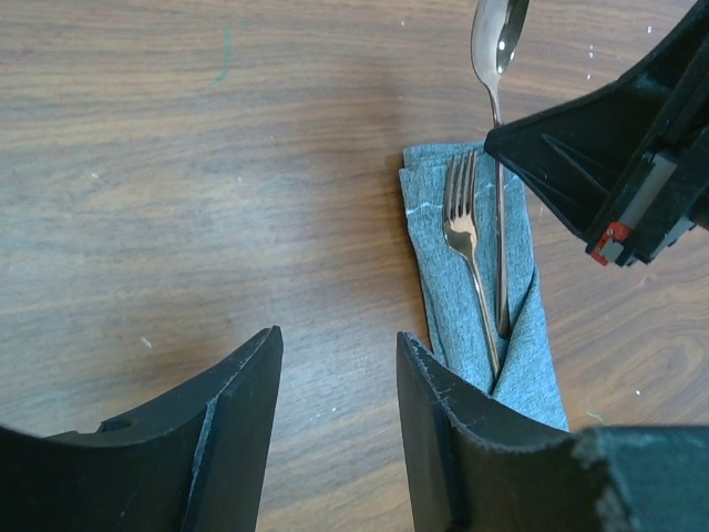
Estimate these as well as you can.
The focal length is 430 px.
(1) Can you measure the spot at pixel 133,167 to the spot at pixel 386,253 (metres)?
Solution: Roughly 0.141 meters.
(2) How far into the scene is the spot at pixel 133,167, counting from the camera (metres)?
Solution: Roughly 0.200 meters.
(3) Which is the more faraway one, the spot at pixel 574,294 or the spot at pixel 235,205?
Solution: The spot at pixel 574,294.
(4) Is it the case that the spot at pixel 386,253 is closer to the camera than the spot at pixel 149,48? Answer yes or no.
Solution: No.
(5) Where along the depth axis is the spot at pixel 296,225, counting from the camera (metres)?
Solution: Roughly 0.236 meters.
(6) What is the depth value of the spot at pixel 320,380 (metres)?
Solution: Roughly 0.240 meters.
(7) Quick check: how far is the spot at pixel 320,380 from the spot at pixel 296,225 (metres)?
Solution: Roughly 0.087 meters.
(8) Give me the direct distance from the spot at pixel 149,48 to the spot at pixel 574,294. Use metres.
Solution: Roughly 0.325 meters.
